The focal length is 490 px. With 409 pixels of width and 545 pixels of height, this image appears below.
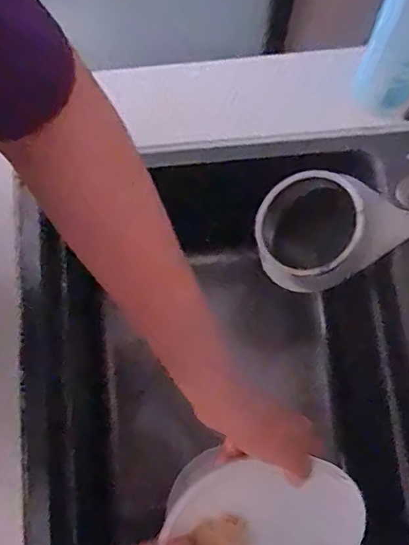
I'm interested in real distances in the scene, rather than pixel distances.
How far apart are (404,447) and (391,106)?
352 mm

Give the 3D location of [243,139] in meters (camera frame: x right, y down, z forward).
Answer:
(0.040, -0.132, 0.575)

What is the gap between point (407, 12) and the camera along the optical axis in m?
0.499

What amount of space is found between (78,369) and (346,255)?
1.161ft

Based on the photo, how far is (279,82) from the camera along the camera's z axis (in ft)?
1.980

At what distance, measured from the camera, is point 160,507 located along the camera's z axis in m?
0.582

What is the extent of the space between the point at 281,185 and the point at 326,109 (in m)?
0.099

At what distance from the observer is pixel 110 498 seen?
0.582 metres

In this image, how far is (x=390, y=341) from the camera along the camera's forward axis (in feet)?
1.682

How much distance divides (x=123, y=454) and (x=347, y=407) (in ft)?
1.038

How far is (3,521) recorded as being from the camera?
0.477 m

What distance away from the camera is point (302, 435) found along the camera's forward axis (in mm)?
330

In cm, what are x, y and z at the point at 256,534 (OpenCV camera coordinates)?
(4.5, 22.5, 37.8)

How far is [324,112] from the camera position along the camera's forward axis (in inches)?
23.33

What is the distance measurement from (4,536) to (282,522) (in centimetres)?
30.6

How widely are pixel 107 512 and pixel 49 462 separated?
0.601 feet

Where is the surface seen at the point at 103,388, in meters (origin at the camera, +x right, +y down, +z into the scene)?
(-0.135, 0.158, 0.621)

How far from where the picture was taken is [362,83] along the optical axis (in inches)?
22.43
